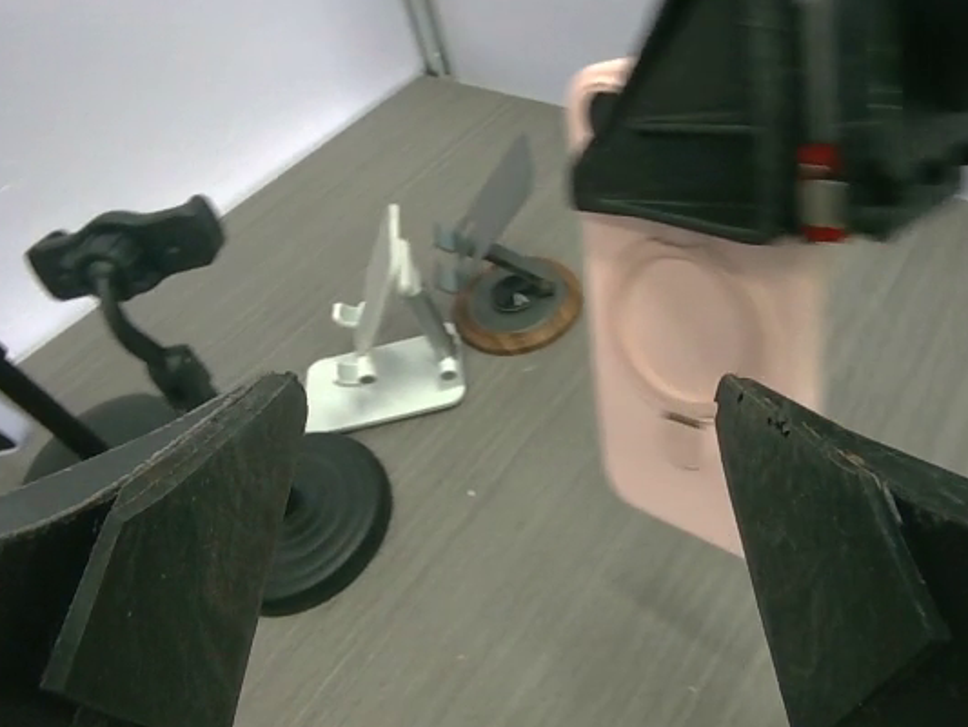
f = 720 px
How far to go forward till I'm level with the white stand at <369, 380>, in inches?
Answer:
The along-axis distance from the fingertips to the white stand at <369, 380> works out to 6.3 in.
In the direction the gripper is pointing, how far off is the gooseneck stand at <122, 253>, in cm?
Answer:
In the gripper's forward direction, the gap from the tips to the gooseneck stand at <122, 253> measures 12.0 cm.
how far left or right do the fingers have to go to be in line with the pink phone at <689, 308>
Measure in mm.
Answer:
The TCP must translate sideways to align with the pink phone at <689, 308>, by 50 mm to the right.
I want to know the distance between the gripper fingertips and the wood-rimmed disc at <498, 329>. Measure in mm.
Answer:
The distance from the fingertips to the wood-rimmed disc at <498, 329> is 340 mm.
